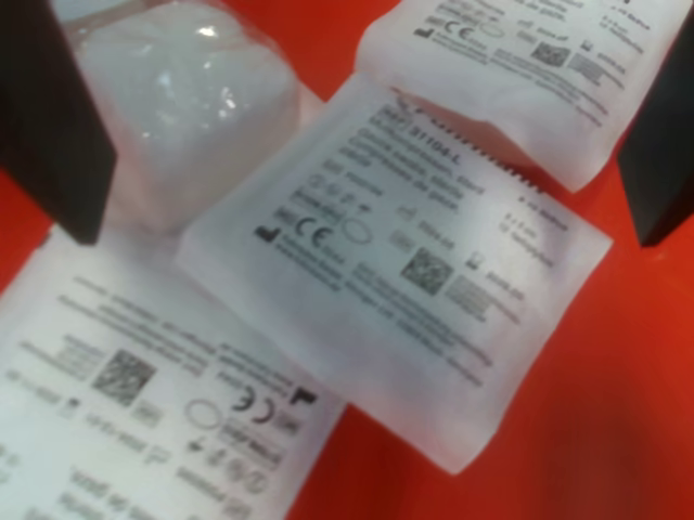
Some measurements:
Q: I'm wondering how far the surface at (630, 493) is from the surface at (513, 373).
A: 1.6 in
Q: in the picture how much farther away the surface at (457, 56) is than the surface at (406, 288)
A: 1.5 in
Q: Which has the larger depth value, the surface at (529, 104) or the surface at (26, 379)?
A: the surface at (529, 104)
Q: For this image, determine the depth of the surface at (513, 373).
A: 5.1 in
